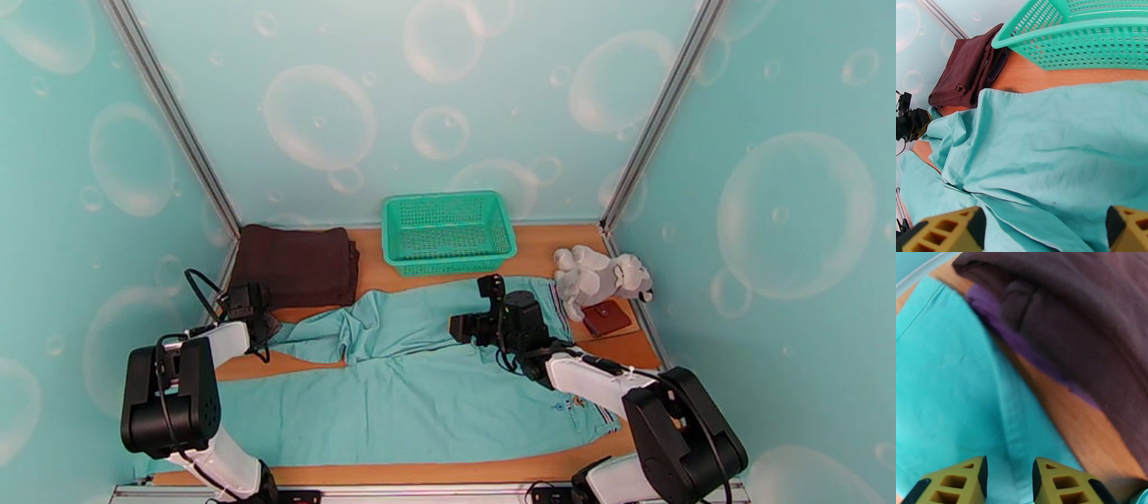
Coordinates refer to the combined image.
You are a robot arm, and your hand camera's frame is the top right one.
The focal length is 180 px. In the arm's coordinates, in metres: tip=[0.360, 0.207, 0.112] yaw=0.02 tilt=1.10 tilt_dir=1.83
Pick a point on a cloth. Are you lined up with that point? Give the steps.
Cloth: at (1074, 145)
Going straight down, the gripper lands at: (1088, 219)
Error right in the image ~ -0.009 m
Error up in the image ~ 0.090 m
Image right, in the arm's axes = (cos(yaw), sin(yaw)) = (cos(0.02), sin(0.02)) = (1.000, 0.020)
Image up, in the arm's axes = (-sin(yaw), cos(yaw)) = (-0.020, 1.000)
Move = error right * image right + error up * image up = -0.009 * (1.000, 0.020) + 0.090 * (-0.020, 1.000) = (-0.011, 0.090) m
New position = tip + move = (0.360, 0.207) + (-0.011, 0.090) = (0.349, 0.297) m
Distance to move = sqrt((-0.011)**2 + 0.090**2) = 0.091 m
Lined up (within 0.02 m)? 0.091 >= 0.02, so no
